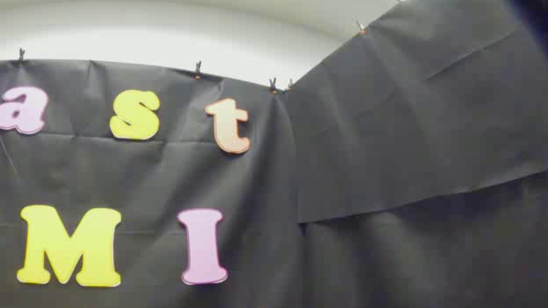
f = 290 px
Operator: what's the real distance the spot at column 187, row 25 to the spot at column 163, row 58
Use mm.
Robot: 405 millimetres
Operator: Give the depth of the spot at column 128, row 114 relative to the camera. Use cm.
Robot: 97.3 centimetres
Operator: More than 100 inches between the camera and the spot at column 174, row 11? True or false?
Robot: False
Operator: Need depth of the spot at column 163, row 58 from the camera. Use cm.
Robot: 143.2 centimetres
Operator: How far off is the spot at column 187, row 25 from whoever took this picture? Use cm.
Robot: 162.6 centimetres
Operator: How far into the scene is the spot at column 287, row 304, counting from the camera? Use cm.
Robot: 97.1 centimetres
